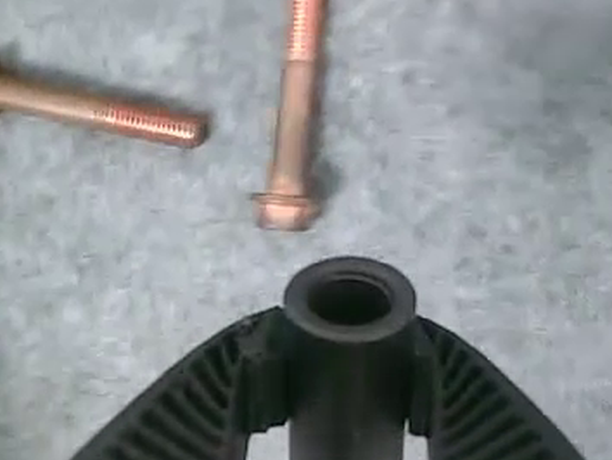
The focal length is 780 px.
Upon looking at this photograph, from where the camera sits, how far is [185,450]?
0.10 meters

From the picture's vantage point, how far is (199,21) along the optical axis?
0.23 meters

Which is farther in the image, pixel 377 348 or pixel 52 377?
pixel 52 377

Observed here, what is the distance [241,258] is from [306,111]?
0.158ft

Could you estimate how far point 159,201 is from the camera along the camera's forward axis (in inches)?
9.27

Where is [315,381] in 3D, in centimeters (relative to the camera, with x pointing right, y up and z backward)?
(0.1, -2.2, -11.5)

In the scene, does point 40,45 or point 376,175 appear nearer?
point 376,175

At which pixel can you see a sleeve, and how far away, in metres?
[343, 424], 0.118 metres

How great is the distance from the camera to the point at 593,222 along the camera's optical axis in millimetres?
201

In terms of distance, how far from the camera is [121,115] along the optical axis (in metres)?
0.23

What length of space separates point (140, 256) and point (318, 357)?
5.39 inches

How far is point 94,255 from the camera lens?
0.797 ft

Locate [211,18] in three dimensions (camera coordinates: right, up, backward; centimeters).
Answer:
(-2.7, 6.1, -22.6)

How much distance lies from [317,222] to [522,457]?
13.4 centimetres

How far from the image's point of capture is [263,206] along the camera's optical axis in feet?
0.69

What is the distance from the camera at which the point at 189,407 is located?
106 mm

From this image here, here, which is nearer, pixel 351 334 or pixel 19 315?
pixel 351 334

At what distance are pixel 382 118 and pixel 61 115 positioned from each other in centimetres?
9.2
